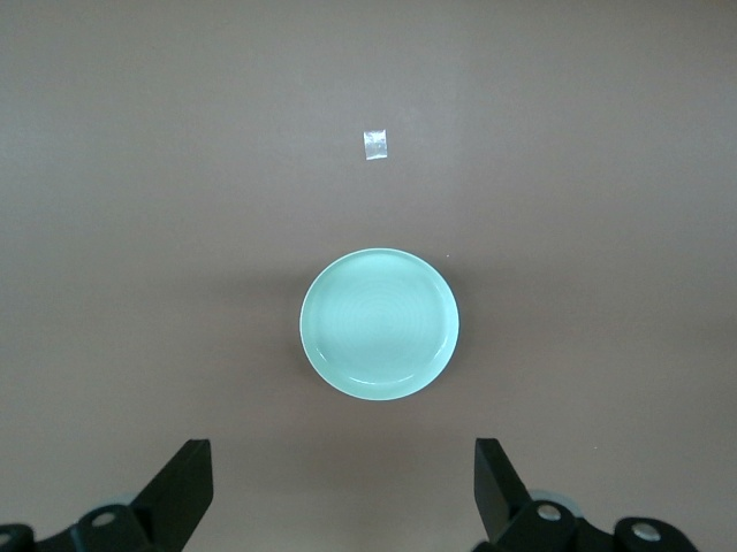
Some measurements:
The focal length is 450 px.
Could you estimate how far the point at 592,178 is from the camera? 50.5 cm
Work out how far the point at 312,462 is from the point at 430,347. 21.4 cm
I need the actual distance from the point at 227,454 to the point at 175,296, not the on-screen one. 21.4 cm
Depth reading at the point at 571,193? 50.8 cm
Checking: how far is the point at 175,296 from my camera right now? 52.7 cm
